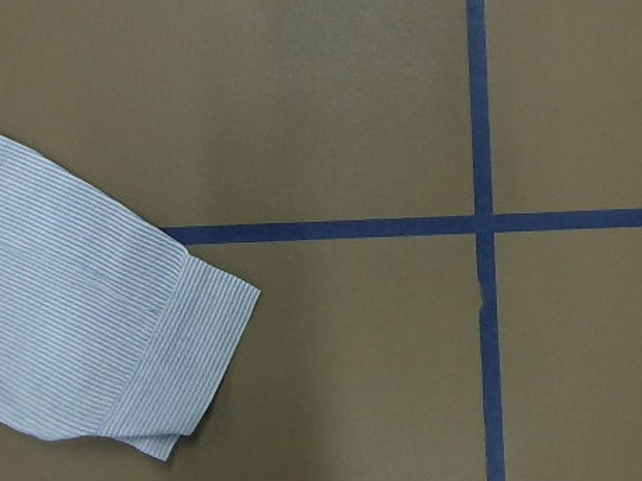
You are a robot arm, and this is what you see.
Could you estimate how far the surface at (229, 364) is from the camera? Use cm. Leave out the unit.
36
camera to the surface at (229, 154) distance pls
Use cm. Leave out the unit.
36
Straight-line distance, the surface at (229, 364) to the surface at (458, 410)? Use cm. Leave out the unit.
13
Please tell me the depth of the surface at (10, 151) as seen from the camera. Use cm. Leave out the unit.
37
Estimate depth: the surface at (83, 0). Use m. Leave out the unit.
0.37
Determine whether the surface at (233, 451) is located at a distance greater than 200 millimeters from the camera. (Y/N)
Y
